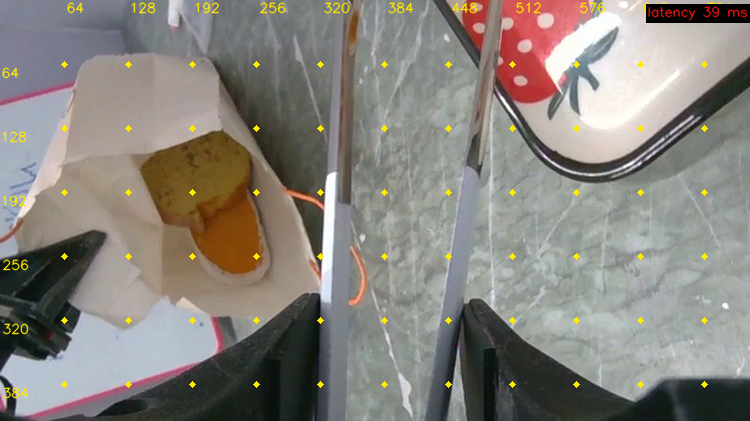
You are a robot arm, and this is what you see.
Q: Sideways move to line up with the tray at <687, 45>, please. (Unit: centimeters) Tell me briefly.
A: From here, 11.2 cm right.
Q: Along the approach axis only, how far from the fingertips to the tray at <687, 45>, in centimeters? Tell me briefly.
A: 11.2 cm forward.
